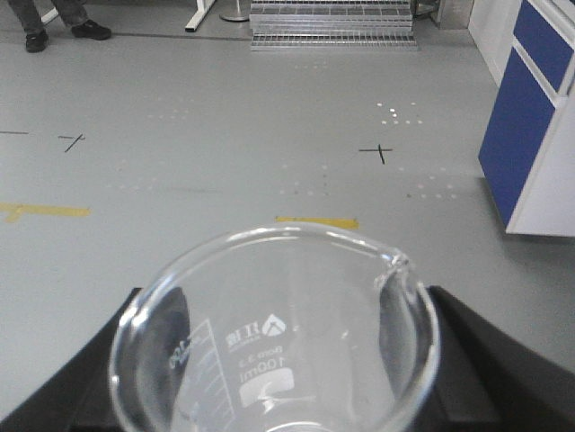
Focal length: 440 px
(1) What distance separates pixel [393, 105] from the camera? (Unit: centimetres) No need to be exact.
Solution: The camera is 217 cm from pixel [393, 105].
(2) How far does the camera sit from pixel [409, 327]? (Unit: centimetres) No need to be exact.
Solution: The depth is 13 cm.
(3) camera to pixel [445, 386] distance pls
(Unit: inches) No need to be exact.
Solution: 4 in, roughly.
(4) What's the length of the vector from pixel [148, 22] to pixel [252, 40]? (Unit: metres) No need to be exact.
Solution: Just about 0.83 m.
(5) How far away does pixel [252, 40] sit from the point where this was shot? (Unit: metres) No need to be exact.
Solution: About 2.79 m.
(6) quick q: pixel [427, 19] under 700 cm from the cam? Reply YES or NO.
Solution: YES
